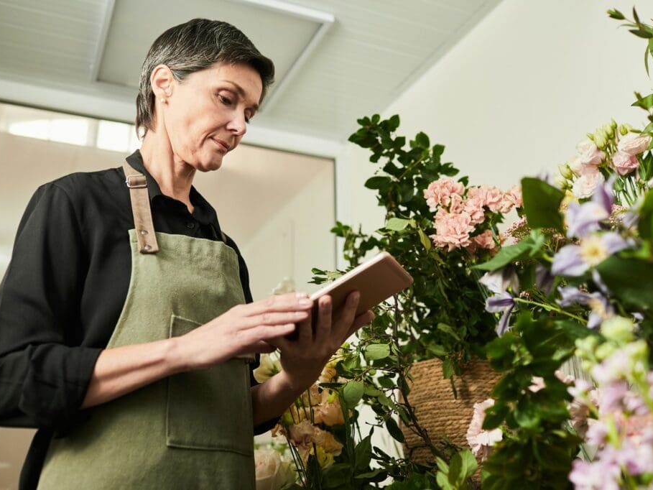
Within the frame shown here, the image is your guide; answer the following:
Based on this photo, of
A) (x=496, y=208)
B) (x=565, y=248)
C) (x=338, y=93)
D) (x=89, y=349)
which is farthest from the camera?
(x=338, y=93)

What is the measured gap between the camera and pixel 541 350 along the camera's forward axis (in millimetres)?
665

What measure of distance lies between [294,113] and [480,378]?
171 centimetres

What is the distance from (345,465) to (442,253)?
1.89 ft

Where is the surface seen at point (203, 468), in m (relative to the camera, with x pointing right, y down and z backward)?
(-0.19, 0.35, -1.01)

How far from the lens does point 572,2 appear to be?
1853 mm

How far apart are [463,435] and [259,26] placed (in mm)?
1533

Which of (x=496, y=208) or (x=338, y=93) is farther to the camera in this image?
(x=338, y=93)

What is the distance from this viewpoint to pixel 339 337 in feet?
3.62

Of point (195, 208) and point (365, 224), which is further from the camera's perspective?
point (365, 224)

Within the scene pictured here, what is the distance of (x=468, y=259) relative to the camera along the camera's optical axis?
5.17ft

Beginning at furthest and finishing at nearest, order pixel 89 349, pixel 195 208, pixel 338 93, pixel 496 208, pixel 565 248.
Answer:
pixel 338 93 > pixel 496 208 > pixel 195 208 > pixel 89 349 > pixel 565 248

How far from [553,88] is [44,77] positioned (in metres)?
1.92

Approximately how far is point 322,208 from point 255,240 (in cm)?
38

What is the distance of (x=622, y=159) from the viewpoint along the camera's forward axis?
1163 millimetres

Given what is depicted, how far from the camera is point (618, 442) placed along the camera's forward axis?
0.50 meters

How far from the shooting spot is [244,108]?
129 cm

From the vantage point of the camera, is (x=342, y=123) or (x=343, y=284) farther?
(x=342, y=123)

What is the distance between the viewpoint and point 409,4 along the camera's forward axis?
220 centimetres

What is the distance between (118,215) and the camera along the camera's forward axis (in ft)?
3.62

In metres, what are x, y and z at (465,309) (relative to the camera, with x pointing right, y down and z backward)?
(0.34, 0.16, -1.59)

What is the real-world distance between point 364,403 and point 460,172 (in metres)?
1.00

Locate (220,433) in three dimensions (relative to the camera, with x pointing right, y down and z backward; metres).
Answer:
(-0.17, 0.31, -1.06)
